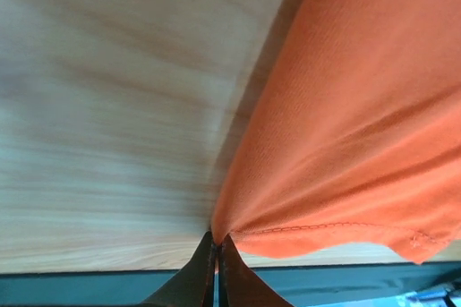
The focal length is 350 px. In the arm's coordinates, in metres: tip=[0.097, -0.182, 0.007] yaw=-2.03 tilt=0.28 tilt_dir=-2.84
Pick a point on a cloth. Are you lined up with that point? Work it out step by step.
Cloth: pixel (374, 109)
Where the gripper would land: (215, 234)
Gap right in the picture ≈ 0.044 m
Gap up in the picture ≈ 0.069 m
Picture right, in the arm's axes = (cos(yaw), sin(yaw)) = (cos(-2.03), sin(-2.03)) = (-0.443, -0.896)
Picture up, in the arm's axes = (-sin(yaw), cos(yaw)) = (0.896, -0.443)
Move = gap right × picture right + gap up × picture up = 0.044 × (-0.443, -0.896) + 0.069 × (0.896, -0.443) = (0.042, -0.070) m
Target = tip + move = (0.097, -0.182) + (0.042, -0.070) = (0.139, -0.252) m
Distance to move = √(0.042² + (-0.070)²) = 0.082 m
Lined up (within 0.02 m)? 0.082 ≥ 0.02, so no
